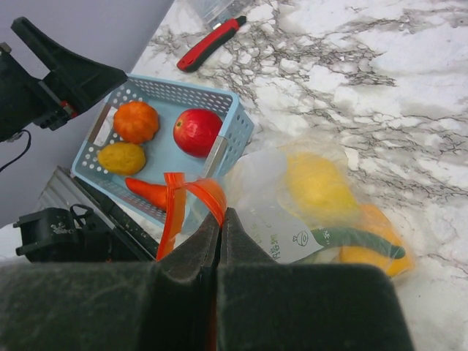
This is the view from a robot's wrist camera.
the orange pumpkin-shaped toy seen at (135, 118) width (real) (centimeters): 8.1
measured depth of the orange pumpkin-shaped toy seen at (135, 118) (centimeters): 51.7
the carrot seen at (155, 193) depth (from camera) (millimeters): 470
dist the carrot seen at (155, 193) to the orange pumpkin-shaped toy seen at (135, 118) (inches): 5.8
